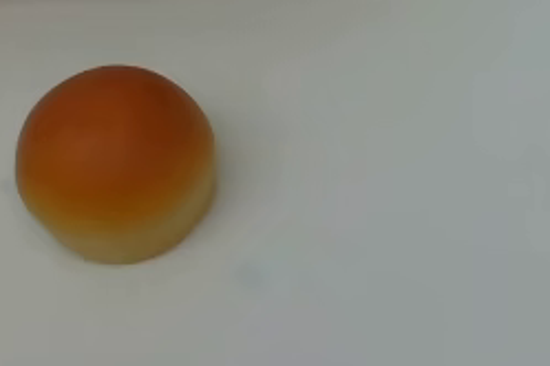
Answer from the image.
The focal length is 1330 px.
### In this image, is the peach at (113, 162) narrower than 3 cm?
No.

